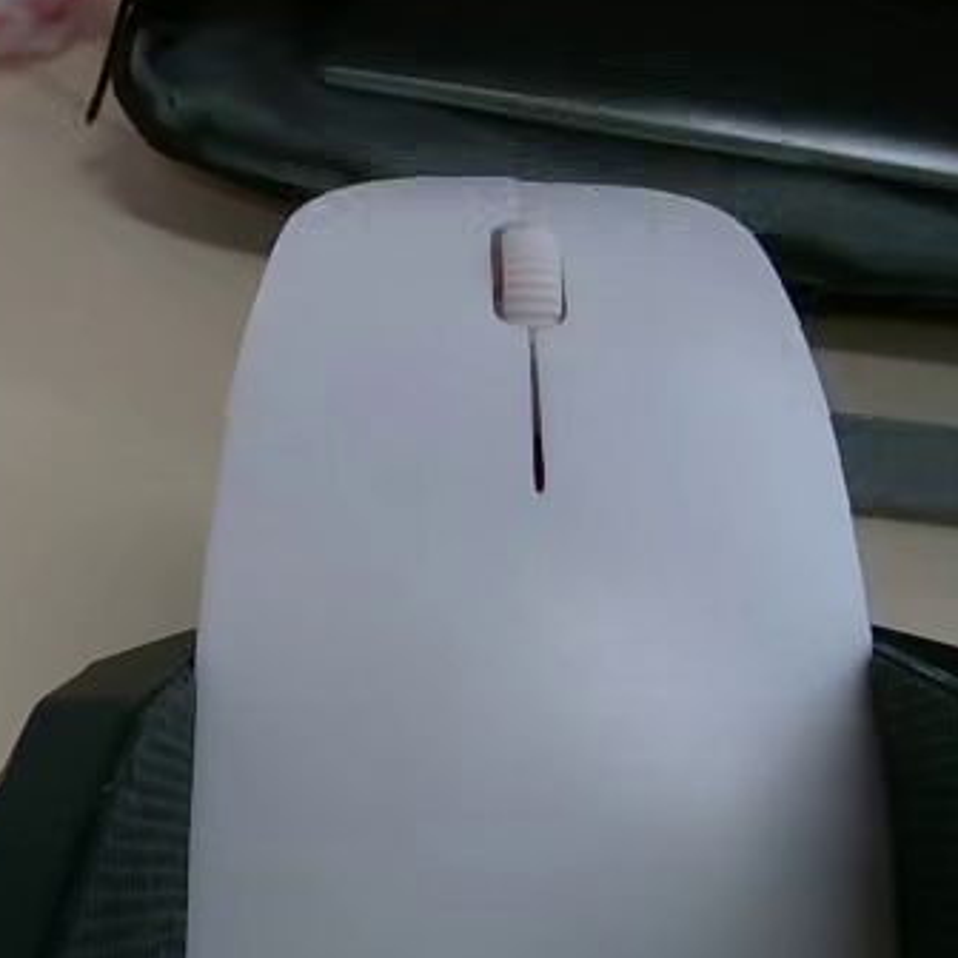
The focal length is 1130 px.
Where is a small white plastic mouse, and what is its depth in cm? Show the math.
Location: (540, 882)
Endpoints: (198, 708), (868, 708)
Size in the image = 868 − 198 = 670 px
True size ≈ 5.1 cm
Depth = focal length × true size ÷ size in the image = 1130 × 5.1 ÷ 670 = 8.6 cm
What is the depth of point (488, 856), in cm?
8.0
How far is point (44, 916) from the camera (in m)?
0.061
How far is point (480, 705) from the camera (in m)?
0.084
